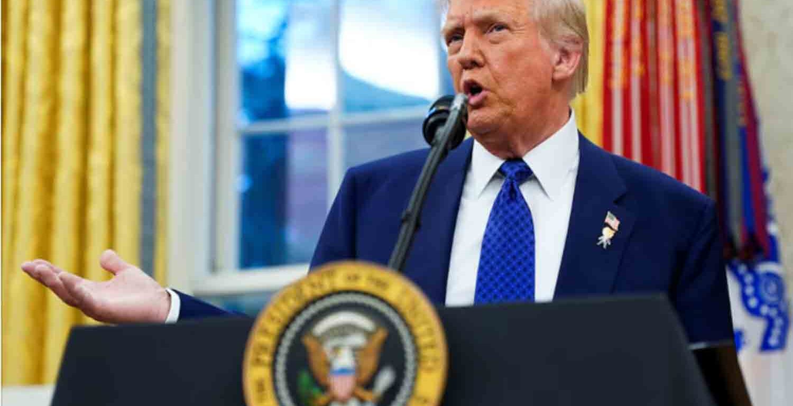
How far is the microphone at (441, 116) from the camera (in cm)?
281.7
